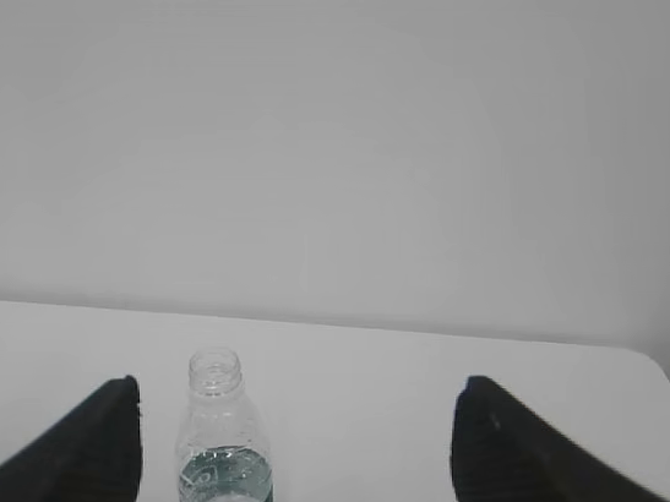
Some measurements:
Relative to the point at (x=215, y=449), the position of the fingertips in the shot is higher.
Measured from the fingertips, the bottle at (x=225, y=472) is 0.248 m away.
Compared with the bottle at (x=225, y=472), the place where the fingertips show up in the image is higher.
